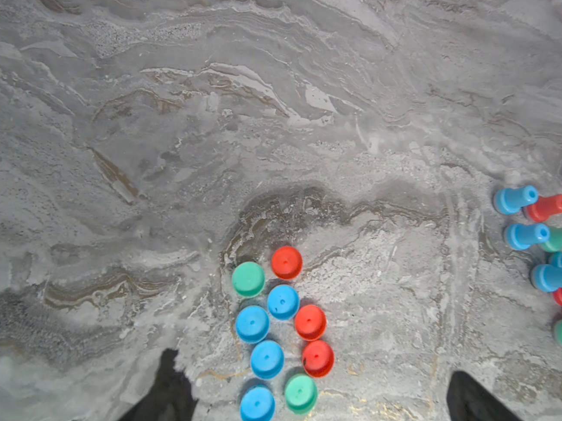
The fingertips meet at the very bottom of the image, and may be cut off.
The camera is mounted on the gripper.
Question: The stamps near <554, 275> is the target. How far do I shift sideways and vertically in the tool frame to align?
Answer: 23.0 centimeters right, 8.2 centimeters down

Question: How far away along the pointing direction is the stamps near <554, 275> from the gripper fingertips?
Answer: roughly 17.0 centimeters

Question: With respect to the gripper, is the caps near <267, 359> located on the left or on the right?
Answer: left

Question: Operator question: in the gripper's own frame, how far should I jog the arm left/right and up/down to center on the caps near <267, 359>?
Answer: 4.1 centimeters left, 10.2 centimeters down

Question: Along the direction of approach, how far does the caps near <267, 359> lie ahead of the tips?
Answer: roughly 9.5 centimeters

